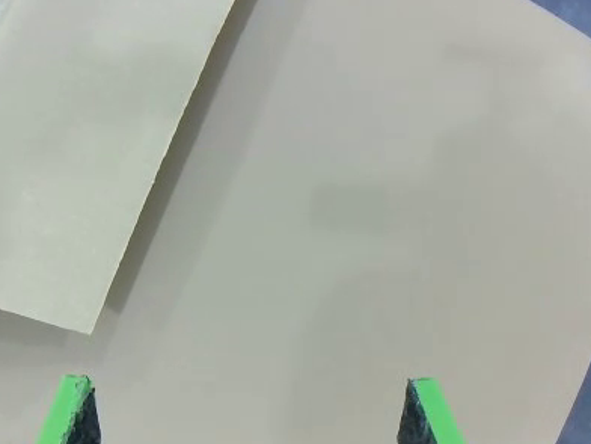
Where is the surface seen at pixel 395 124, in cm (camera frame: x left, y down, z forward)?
(-7.2, -7.0, 38.4)

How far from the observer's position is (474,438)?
1.241 ft

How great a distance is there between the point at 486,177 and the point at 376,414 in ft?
0.624

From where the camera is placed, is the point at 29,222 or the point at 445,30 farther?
the point at 445,30

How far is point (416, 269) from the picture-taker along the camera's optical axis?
0.380 metres

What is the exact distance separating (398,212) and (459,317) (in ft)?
0.291

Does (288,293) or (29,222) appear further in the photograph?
(288,293)

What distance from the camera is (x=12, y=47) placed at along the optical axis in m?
0.267

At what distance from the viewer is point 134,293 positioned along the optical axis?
36.0cm

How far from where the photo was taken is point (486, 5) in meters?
0.399

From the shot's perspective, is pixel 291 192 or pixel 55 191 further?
pixel 291 192

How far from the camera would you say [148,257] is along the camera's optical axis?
0.362 m

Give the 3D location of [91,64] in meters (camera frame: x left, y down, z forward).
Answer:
(0.116, -0.092, 0.290)

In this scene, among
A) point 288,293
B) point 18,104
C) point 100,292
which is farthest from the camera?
point 288,293

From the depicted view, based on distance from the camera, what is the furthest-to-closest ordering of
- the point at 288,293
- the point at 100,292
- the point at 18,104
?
the point at 288,293, the point at 100,292, the point at 18,104

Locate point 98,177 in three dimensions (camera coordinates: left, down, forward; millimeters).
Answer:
(116, -27, 308)

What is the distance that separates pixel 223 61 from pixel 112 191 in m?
0.127

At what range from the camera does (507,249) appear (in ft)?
1.274

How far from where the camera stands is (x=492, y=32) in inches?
15.65

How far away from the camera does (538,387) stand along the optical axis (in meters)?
0.386

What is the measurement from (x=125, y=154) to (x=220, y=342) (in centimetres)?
14.1

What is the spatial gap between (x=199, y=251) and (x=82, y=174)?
0.100m

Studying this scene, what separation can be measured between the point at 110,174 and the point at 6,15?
11.4 centimetres
